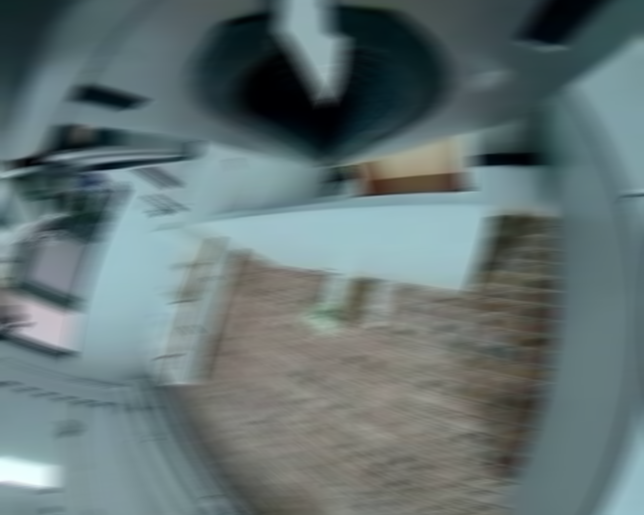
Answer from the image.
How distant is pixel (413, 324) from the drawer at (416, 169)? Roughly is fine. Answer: 24 in.
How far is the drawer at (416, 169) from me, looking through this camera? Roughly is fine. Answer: 21 in.
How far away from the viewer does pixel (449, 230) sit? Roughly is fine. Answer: 16 in.
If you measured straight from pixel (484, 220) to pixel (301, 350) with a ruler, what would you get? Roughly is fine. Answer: 41 in.
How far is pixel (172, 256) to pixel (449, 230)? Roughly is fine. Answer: 105 in.
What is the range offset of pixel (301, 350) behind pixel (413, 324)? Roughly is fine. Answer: 11 in.
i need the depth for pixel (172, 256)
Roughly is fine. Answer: 85 in.
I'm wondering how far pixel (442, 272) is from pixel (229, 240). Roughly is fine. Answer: 41 in.
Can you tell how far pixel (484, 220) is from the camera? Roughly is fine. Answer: 13 in.
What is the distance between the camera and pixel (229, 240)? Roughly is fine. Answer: 43 in.
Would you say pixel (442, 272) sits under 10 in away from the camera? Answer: No.
